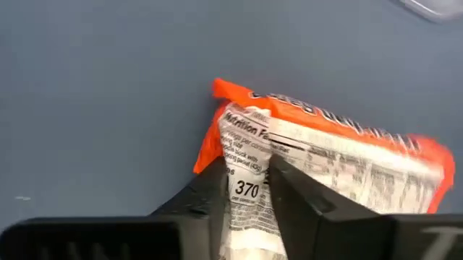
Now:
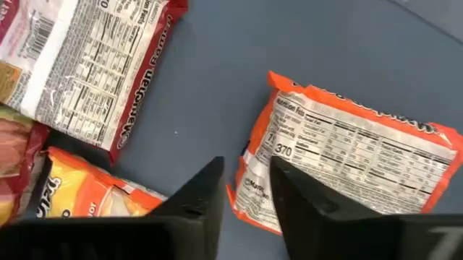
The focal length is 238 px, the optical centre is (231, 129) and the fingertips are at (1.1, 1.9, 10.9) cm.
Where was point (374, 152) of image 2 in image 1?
[362, 184]
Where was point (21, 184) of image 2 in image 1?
out of view
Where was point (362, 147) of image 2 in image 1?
[347, 180]
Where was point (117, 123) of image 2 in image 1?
out of view
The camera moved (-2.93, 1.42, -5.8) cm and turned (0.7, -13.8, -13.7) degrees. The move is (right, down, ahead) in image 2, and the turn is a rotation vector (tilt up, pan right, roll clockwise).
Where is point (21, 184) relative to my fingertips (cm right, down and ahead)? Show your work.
In image 1: out of view, so can't triangulate
Depth by eye ≈ 18.0 cm
Right of the camera ≈ -16.1 cm
Down from the camera ≈ 4.3 cm
From the fingertips = (right, down, depth) − fingertips = (-16.1, 4.3, 18.0) − (1.1, 1.9, 10.9) = (-17.2, 2.4, 7.1) cm
Would the fingertips close on that exact spot? no
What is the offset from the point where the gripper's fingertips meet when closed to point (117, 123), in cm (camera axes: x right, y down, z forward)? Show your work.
In image 1: out of view, so can't triangulate
Depth by eye ≈ 16.7 cm
Right of the camera = (x − centre x) × depth / focal length = (117 − 231) × 16.7 / 238 = -8.0 cm
Down from the camera = (y − centre y) × depth / focal length = (123 − 129) × 16.7 / 238 = -0.4 cm
From the fingertips = (right, down, depth) − fingertips = (-8.0, -0.4, 16.7) − (1.1, 1.9, 10.9) = (-9.1, -2.3, 5.8) cm
Would the fingertips close on that exact spot? no
